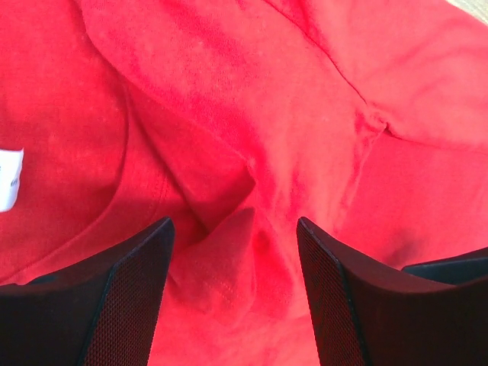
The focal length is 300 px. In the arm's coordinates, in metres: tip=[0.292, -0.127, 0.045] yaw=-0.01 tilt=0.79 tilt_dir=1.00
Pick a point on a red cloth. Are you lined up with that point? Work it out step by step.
Red cloth: pixel (234, 118)
Going straight down, the gripper lands at: (213, 209)
Offset right in the picture ≈ 0.015 m
Offset up in the picture ≈ 0.051 m
Picture right, in the arm's axes = (cos(yaw), sin(yaw)) = (cos(-0.01), sin(-0.01)) = (1.000, -0.010)
Picture up, in the arm's axes = (-sin(yaw), cos(yaw)) = (0.010, 1.000)
Move = offset right × picture right + offset up × picture up = 0.015 × (1.000, -0.010) + 0.051 × (0.010, 1.000) = (0.016, 0.051) m
New position = tip + move = (0.292, -0.127) + (0.016, 0.051) = (0.308, -0.076) m
Distance to move = √(0.016² + 0.051²) = 0.053 m
Lined up (within 0.02 m)? 0.053 ≥ 0.02, so no
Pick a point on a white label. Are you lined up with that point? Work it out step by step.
White label: pixel (11, 159)
Going straight down, the gripper lands at: (213, 209)
Offset right in the picture ≈ -0.086 m
Offset up in the picture ≈ 0.038 m
Picture right, in the arm's axes = (cos(yaw), sin(yaw)) = (cos(-0.01), sin(-0.01)) = (1.000, -0.010)
Picture up, in the arm's axes = (-sin(yaw), cos(yaw)) = (0.010, 1.000)
Move = offset right × picture right + offset up × picture up = -0.086 × (1.000, -0.010) + 0.038 × (0.010, 1.000) = (-0.086, 0.039) m
New position = tip + move = (0.292, -0.127) + (-0.086, 0.039) = (0.206, -0.088) m
Distance to move = √((-0.086)² + 0.039²) = 0.094 m
Lined up (within 0.02 m)? 0.094 ≥ 0.02, so no
